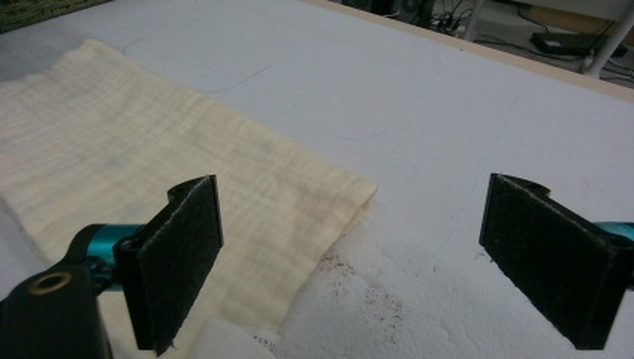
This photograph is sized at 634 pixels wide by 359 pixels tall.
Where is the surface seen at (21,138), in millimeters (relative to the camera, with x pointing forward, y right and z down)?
(231, -211, -29)

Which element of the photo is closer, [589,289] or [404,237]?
[589,289]

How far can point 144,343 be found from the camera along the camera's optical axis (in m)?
0.06

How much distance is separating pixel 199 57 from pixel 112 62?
80mm

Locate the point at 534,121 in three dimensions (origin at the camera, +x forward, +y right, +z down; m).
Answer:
(0.260, 0.175, -0.046)

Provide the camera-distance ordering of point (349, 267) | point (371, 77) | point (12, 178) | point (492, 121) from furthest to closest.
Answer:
point (371, 77), point (492, 121), point (12, 178), point (349, 267)

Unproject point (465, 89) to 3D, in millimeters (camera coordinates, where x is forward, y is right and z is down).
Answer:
(290, 133, -81)

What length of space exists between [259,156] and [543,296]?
0.591ft

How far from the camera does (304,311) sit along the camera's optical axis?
0.502ft

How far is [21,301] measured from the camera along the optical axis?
0.175ft

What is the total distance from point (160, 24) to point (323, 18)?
18.8cm

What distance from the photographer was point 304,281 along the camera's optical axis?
0.533 feet

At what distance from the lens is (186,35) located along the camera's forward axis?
351mm

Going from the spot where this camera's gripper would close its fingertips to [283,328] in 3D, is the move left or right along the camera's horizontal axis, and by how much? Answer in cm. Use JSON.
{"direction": "left", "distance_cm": 2.4}

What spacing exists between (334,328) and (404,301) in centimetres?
3.7

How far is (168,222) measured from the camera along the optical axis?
0.240 ft

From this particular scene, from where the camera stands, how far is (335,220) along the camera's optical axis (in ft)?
0.58

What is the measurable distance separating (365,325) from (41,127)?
265mm

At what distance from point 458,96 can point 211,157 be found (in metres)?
0.21

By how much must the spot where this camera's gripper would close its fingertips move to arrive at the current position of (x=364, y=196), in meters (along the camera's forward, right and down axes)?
(0.072, 0.018, 0.003)

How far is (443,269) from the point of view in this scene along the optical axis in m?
0.17

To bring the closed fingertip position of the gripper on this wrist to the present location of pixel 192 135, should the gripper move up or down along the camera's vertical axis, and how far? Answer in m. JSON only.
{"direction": "up", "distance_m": 0.038}

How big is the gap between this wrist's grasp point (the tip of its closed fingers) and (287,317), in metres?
0.07

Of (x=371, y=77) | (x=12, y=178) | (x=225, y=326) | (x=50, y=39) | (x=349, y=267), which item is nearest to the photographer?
(x=225, y=326)

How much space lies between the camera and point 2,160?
0.21 m

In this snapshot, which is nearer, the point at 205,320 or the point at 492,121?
the point at 205,320

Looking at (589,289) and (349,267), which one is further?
(349,267)
